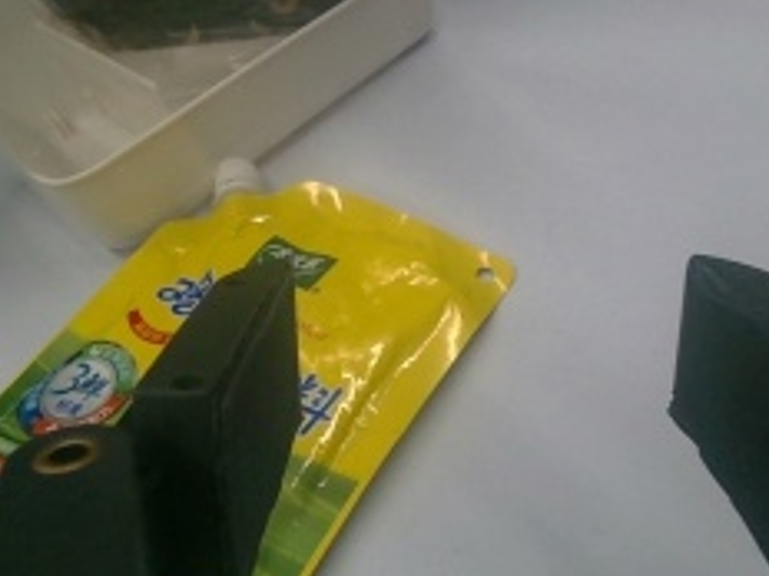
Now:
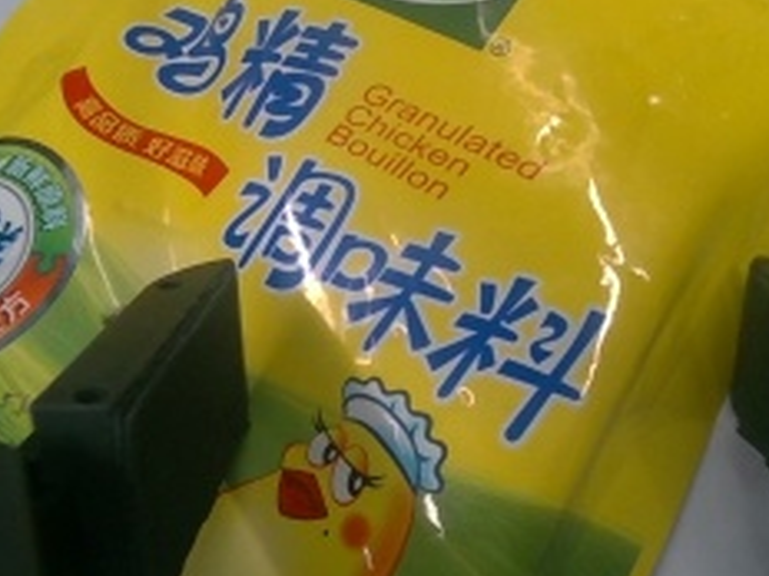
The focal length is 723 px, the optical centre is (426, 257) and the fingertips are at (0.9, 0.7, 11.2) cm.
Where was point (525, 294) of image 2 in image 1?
[313, 380]
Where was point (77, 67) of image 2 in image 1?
[134, 308]
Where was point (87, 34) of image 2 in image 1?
[139, 293]
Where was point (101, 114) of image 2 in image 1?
[145, 329]
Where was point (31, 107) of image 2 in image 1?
[112, 327]
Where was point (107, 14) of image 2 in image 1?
[149, 283]
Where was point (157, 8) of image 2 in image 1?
[172, 279]
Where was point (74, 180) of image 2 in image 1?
[133, 358]
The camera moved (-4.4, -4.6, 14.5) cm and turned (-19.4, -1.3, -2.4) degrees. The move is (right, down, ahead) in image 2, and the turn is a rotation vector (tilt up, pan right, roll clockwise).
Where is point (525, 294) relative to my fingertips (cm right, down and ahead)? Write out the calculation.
Match in image 1: (313, 380)
Lens distortion: small
Corrected for the turn = (313, 380) rotated by (19.4, 1.3, 2.4) degrees = (330, 128)
Disparity in x = 330 - 525 = -195 px
Pixels from centre = 330 - 426 = -96 px
Depth = (focal length * move right - pixels from centre * move ahead) / disparity = (723 * (-4.4) - (-96) * 14.5) / (-195) = (-3181.2 - (-1392)) / (-195) = -1789.2 / (-195) = 9.2 cm
Right of the camera = (x - centre x) * depth / focal length = (525 - 426) * 9.2 / 723 = 1.3 cm
Down from the camera = (y - centre y) * depth / focal length = (294 - 257) * 9.2 / 723 = 0.5 cm
From the fingertips = (right, down, depth) - fingertips = (1.3, 0.5, 9.2) - (0.9, 0.7, 11.2) = (0.4, -0.2, -2.0) cm
Between the fingers? yes
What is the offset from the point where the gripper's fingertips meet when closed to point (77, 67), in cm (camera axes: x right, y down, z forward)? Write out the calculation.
Match in image 1: (134, 308)
Lens distortion: small
Corrected for the turn = (134, 308) rotated by (19.4, 1.3, 2.4) degrees = (146, 46)
Disparity in x = 146 - 77 = 69 px
Pixels from centre = 146 - 426 = -280 px
Depth = (focal length * move right - pixels from centre * move ahead) / disparity = (723 * (-4.4) - (-280) * 14.5) / 69 = (-3181.2 - (-4060)) / 69 = 878.8 / 69 = 12.7 cm
Right of the camera = (x - centre x) * depth / focal length = (77 - 426) * 12.7 / 723 = -6.1 cm
Down from the camera = (y - centre y) * depth / focal length = (67 - 257) * 12.7 / 723 = -3.3 cm
From the fingertips = (right, down, depth) - fingertips = (-6.1, -3.3, 12.7) - (0.9, 0.7, 11.2) = (-7.0, -4.0, 1.5) cm
Between the fingers? no
